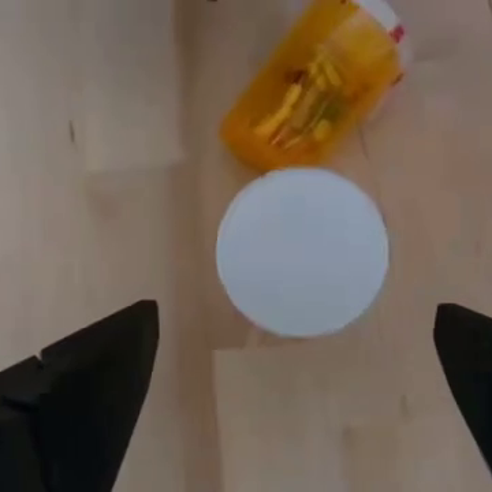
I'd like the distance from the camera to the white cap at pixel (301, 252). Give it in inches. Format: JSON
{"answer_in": 4.5}

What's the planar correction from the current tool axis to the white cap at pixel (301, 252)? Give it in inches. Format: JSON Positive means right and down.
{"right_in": 0.0, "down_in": -0.6}

